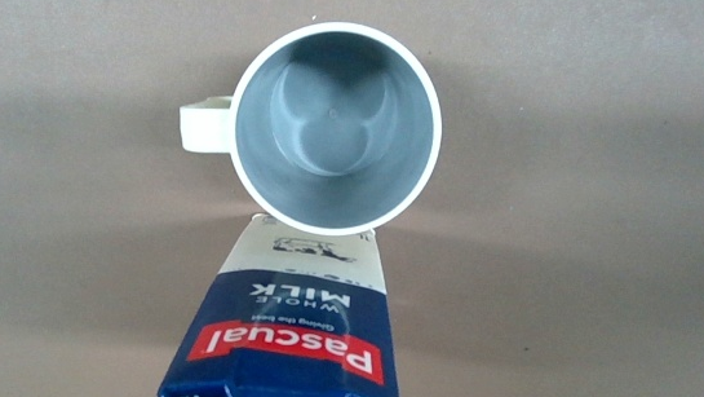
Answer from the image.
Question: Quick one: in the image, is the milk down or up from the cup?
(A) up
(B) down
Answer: (B) down

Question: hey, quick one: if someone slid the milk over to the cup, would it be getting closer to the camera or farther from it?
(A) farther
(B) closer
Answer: (A) farther

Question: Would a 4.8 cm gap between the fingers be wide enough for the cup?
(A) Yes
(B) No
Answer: (B) No

